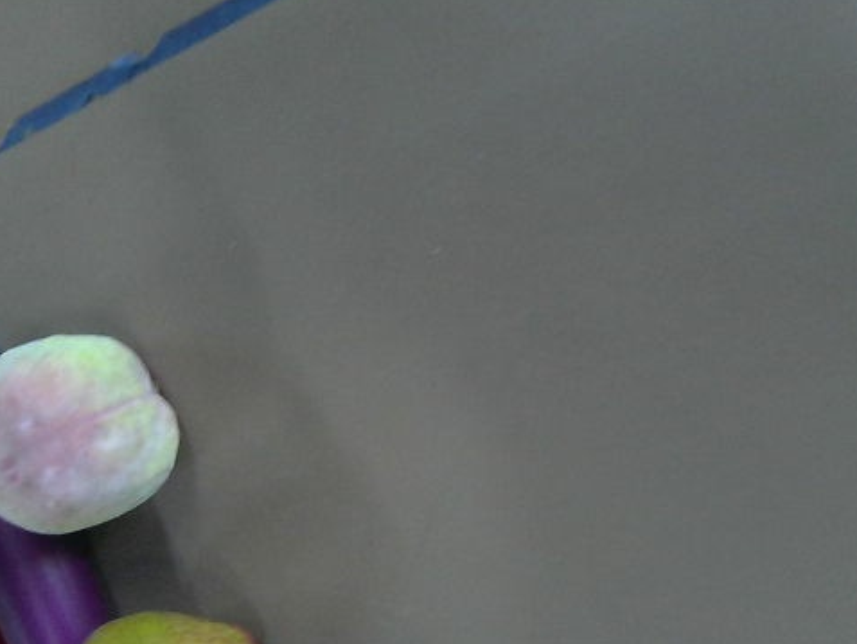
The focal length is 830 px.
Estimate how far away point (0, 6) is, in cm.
36.3
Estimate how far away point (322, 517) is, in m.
0.353
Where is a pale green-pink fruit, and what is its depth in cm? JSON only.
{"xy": [63, 423], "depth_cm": 30.6}
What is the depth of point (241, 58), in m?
0.340
